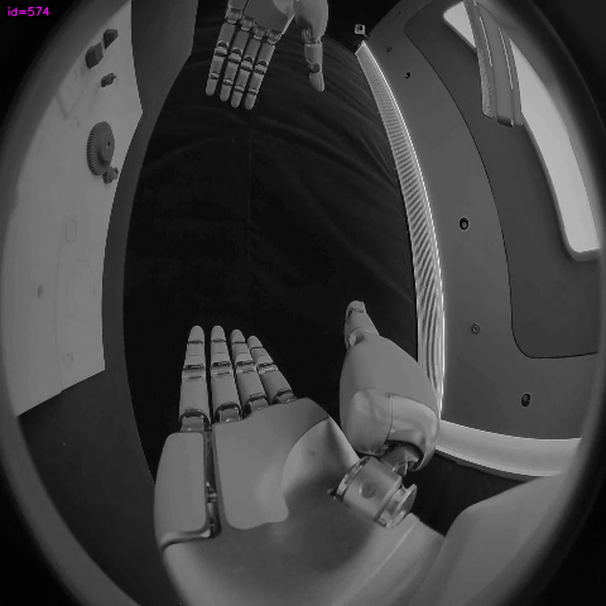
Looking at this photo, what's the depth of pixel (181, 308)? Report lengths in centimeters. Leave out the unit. 47.9
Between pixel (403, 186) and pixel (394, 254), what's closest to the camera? pixel (394, 254)
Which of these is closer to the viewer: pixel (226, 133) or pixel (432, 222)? pixel (226, 133)
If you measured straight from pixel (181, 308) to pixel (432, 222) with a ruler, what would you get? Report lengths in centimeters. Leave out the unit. 192.0
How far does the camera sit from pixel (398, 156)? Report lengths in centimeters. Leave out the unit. 135.0
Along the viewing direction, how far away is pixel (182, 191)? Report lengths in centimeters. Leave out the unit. 49.2
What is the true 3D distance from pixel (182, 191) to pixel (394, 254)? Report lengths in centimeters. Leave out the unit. 130.2
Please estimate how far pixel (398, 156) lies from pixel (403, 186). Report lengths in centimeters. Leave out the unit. 30.4
